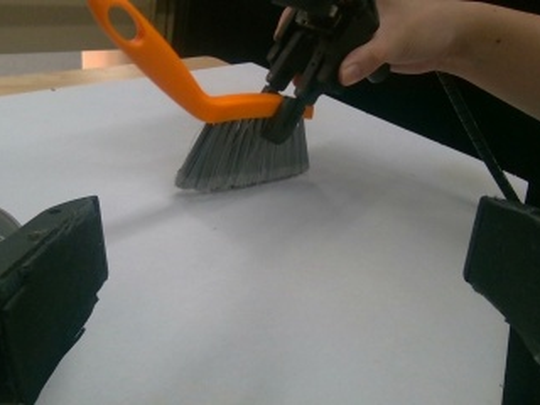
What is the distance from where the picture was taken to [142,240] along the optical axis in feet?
0.831

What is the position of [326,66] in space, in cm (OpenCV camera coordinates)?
(4.3, -10.4, 28.4)

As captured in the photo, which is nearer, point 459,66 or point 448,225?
point 459,66

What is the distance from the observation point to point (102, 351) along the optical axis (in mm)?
182

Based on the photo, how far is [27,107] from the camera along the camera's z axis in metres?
0.365

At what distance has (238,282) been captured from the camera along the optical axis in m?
0.245

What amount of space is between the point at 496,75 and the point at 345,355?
0.279 meters

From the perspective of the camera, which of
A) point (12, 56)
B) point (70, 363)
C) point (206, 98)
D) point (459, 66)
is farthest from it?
point (12, 56)

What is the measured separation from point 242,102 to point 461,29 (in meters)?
0.197

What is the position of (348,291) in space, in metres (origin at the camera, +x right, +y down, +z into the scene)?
(0.056, 0.064, 0.267)

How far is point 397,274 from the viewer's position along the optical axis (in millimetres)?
297

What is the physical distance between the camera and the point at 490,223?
87 millimetres

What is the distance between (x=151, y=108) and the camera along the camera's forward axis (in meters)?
0.436

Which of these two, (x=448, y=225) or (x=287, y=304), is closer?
(x=287, y=304)

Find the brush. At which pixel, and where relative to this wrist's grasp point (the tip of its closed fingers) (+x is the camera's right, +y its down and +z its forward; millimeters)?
(206, 100), offset (-49, -76, 153)

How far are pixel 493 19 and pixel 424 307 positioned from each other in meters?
0.245

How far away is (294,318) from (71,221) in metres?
0.185

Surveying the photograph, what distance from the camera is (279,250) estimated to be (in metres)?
0.283
